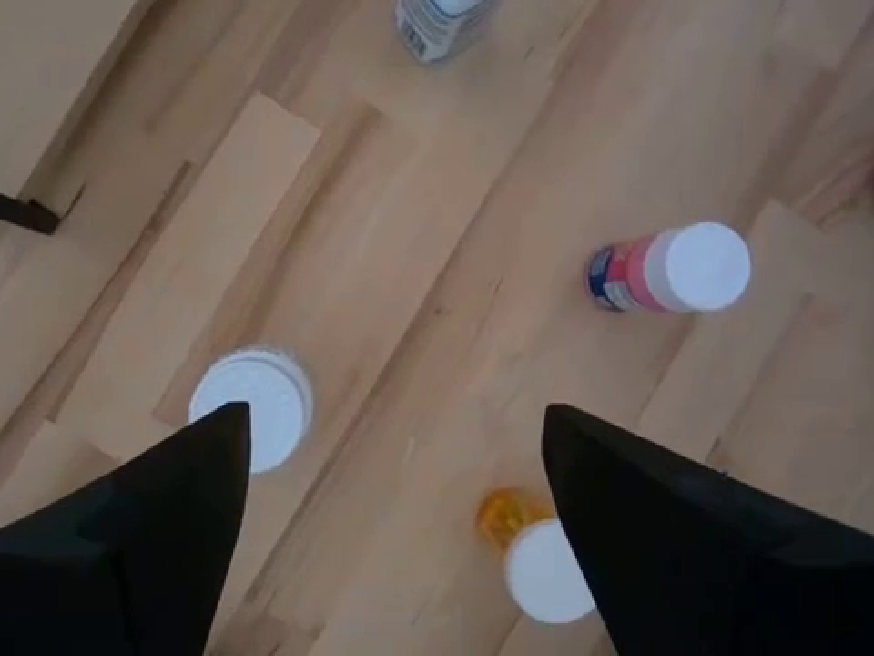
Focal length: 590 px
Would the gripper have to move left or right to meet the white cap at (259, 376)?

left

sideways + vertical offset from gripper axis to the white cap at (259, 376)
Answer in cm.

left by 5 cm, down by 4 cm

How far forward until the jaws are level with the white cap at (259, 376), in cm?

11 cm

